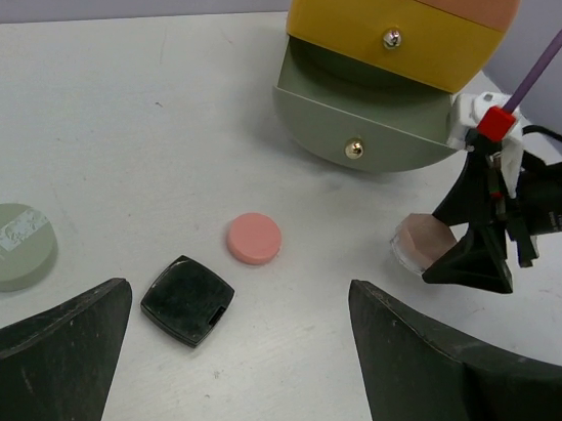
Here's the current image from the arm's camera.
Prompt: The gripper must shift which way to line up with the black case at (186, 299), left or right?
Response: left

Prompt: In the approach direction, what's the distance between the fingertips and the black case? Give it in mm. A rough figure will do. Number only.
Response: 106

